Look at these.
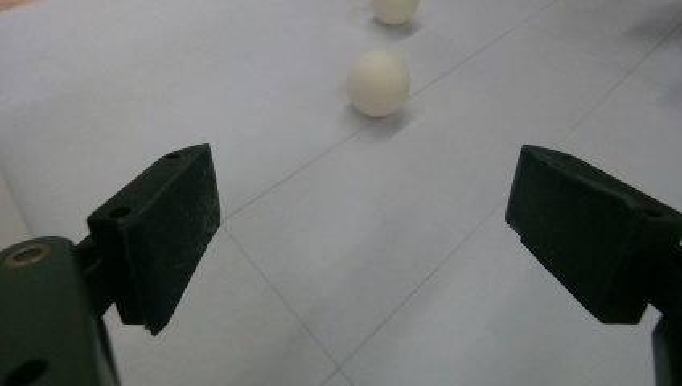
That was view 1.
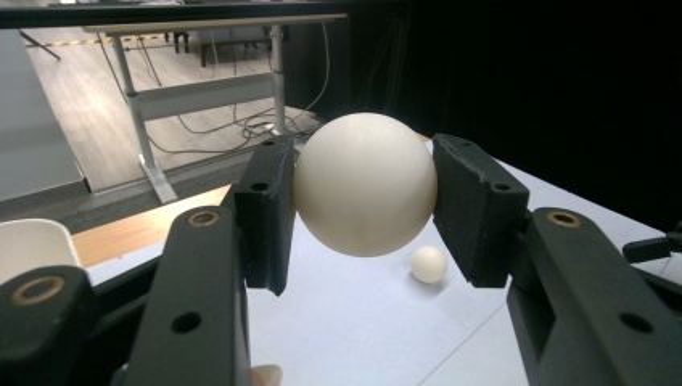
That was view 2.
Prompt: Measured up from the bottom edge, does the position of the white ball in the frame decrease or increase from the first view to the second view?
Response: Decrease.

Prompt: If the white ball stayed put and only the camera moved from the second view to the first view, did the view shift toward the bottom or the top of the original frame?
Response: The bottom.

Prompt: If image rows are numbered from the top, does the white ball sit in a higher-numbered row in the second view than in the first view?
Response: Yes.

